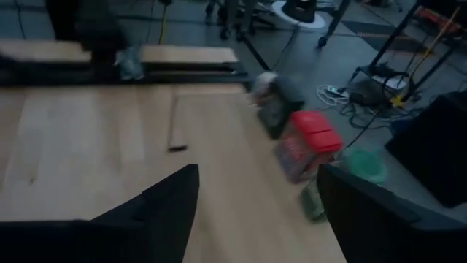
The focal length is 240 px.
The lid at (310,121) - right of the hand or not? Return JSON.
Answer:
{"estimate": true}
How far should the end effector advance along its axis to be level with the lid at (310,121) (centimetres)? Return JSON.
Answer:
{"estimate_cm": 19}
